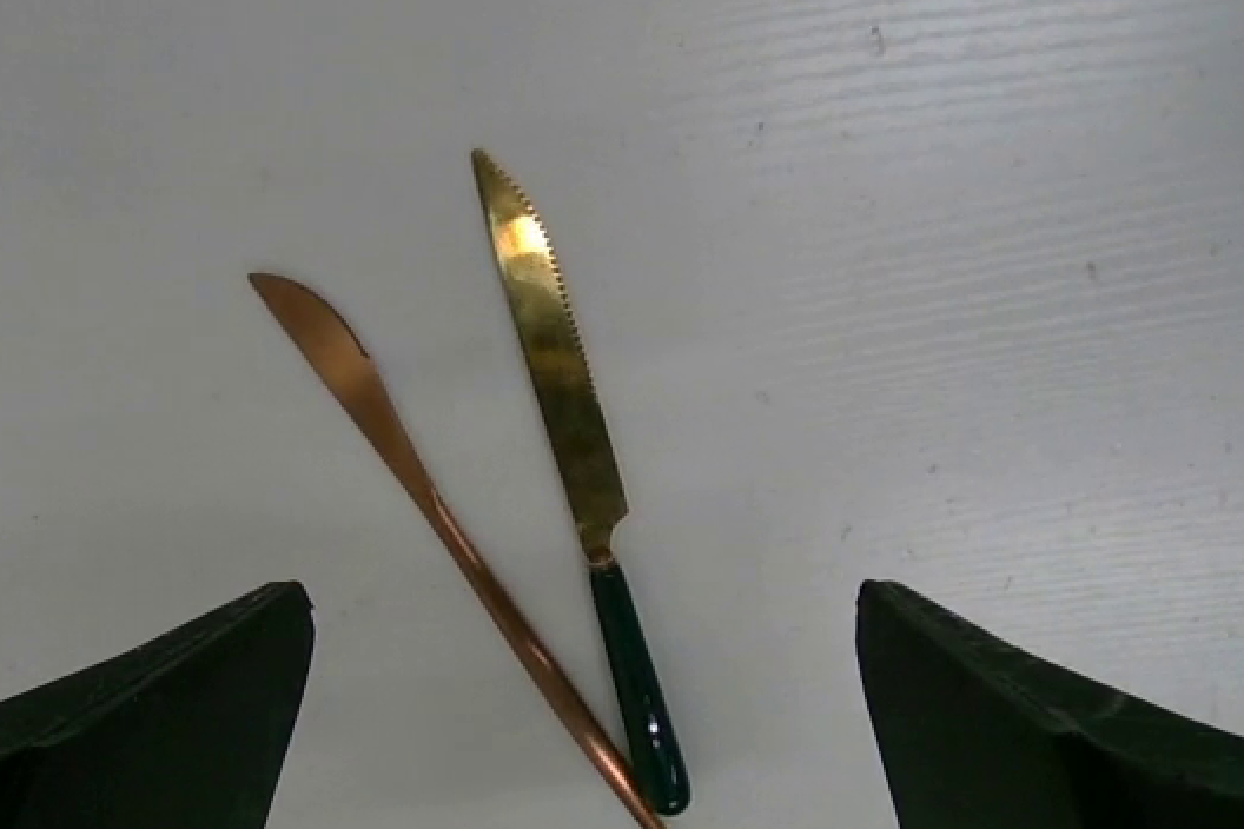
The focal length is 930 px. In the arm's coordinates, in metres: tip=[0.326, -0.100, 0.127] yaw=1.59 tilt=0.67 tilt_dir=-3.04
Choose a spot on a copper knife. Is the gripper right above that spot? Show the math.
Copper knife: pixel (462, 554)
Spot straight below the gripper: (617, 471)
Offset right in the image ≈ -0.044 m
Offset up in the image ≈ -0.024 m
Image right, in the arm's axes = (cos(yaw), sin(yaw)) = (cos(1.59), sin(1.59)) = (-0.019, 1.000)
Image up, in the arm's axes = (-sin(yaw), cos(yaw)) = (-1.000, -0.019)
Move = offset right * image right + offset up * image up = -0.044 * (-0.019, 1.000) + (-0.024) * (-1.000, -0.019) = (0.025, -0.044) m
Target = tip + move = (0.326, -0.100) + (0.025, -0.044) = (0.351, -0.144) m
Length of the move = sqrt(0.025^2 + (-0.044)^2) = 0.051 m
Lined up (within 0.02 m)? 0.051 >= 0.02, so no
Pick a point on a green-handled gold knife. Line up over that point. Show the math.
Green-handled gold knife: pixel (559, 380)
Spot straight below the gripper: (617, 471)
Offset right in the image ≈ -0.016 m
Offset up in the image ≈ 0.025 m
Image right, in the arm's axes = (cos(yaw), sin(yaw)) = (cos(1.59), sin(1.59)) = (-0.019, 1.000)
Image up, in the arm's axes = (-sin(yaw), cos(yaw)) = (-1.000, -0.019)
Move = offset right * image right + offset up * image up = -0.016 * (-0.019, 1.000) + 0.025 * (-1.000, -0.019) = (-0.025, -0.016) m
Target = tip + move = (0.326, -0.100) + (-0.025, -0.016) = (0.301, -0.116) m
Length of the move = sqrt((-0.025)^2 + (-0.016)^2) = 0.030 m
Lined up before the move (within 0.02 m)? 0.030 >= 0.02, so no
